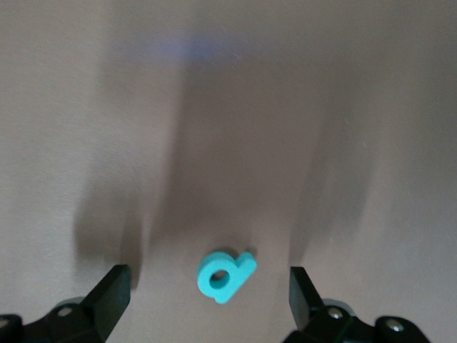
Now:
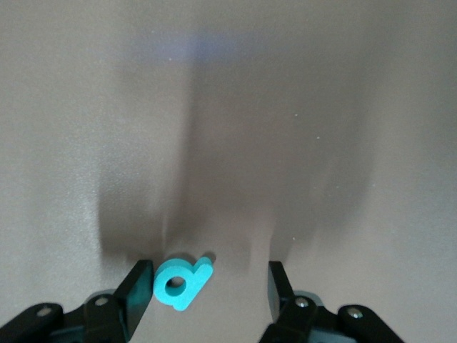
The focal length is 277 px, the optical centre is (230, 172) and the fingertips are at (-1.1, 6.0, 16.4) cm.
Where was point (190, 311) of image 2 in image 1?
[230, 304]
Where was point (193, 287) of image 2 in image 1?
[236, 280]
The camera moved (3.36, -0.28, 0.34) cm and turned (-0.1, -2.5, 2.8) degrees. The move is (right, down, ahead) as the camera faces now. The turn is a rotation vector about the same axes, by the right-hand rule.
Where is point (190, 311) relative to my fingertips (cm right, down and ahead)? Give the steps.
In image 1: (230, 304)
Lens distortion: small
Corrected for the turn = (230, 304) rotated by (0.1, 2.5, -2.8) degrees = (249, 303)
Parallax in x = 249 - 190 = 59 px
Pixels from centre = 249 - 230 = 19 px
Depth = (focal length * move right - pixels from centre * move ahead) / parallax = (277 * 3.36 - 19 * 0.34) / 59 = (930.72 - 6.46) / 59 = 924.26 / 59 = 15.7 cm
Right of the camera = (x - centre x) * depth / focal length = (190 - 230) * 15.7 / 277 = -2.3 cm
Down from the camera = (y - centre y) * depth / focal length = (311 - 172) * 15.7 / 277 = 7.9 cm
From the fingertips = (right, down, depth) - fingertips = (-2.3, 7.9, 15.7) - (-1.1, 6.0, 16.4) = (-1.2, 1.9, -0.7) cm
Would the fingertips close on that exact spot? no
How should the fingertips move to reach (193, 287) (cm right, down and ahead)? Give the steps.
In image 1: (236, 280)
Lens distortion: small
Corrected for the turn = (236, 280) rotated by (0.1, 2.5, -2.8) degrees = (253, 279)
Parallax in x = 253 - 193 = 60 px
Pixels from centre = 253 - 230 = 23 px
Depth = (focal length * move right - pixels from centre * move ahead) / parallax = (277 * 3.36 - 23 * 0.34) / 60 = (930.72 - 7.82) / 60 = 922.9 / 60 = 15.4 cm
Right of the camera = (x - centre x) * depth / focal length = (193 - 230) * 15.4 / 277 = -2.1 cm
Down from the camera = (y - centre y) * depth / focal length = (287 - 172) * 15.4 / 277 = 6.4 cm
From the fingertips = (right, down, depth) - fingertips = (-2.1, 6.4, 15.4) - (-1.1, 6.0, 16.4) = (-1.0, 0.4, -1.0) cm
Would the fingertips close on that exact spot? yes
